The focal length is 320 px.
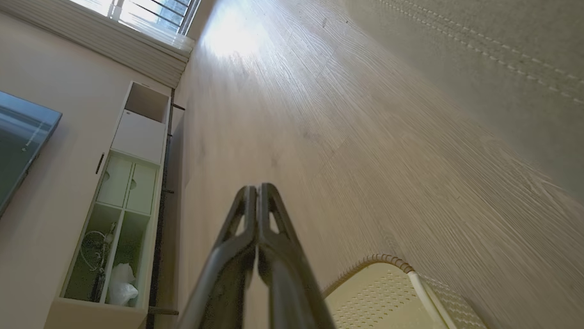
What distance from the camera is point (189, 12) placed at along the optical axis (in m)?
3.307

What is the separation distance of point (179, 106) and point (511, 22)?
300.2cm

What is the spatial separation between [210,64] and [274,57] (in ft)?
4.106

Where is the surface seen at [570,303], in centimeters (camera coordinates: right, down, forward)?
(31.5, 15.7, 39.4)

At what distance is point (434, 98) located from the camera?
62.1cm

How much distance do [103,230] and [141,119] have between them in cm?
92.9

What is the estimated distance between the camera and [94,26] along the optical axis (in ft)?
9.691

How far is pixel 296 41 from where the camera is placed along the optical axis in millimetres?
1213

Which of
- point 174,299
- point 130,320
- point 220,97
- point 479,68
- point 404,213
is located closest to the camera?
point 479,68

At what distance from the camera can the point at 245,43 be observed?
176.9cm

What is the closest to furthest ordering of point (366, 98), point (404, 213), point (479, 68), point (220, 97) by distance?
point (479, 68), point (404, 213), point (366, 98), point (220, 97)

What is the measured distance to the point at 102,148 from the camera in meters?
2.218

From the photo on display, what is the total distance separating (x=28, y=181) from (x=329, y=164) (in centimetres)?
184.7

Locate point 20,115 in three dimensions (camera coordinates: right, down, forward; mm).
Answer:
(-1803, -318, 1877)

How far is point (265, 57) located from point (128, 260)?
1.241 meters

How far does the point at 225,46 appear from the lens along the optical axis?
2.153 meters

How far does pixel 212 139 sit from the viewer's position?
1751 mm

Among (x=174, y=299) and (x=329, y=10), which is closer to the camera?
(x=329, y=10)

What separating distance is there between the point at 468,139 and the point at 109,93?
3.024 meters

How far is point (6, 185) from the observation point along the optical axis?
1.514m

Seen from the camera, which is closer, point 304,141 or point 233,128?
point 304,141

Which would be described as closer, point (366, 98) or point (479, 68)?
point (479, 68)

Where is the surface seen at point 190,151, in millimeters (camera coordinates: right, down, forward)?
(-683, -84, 2069)
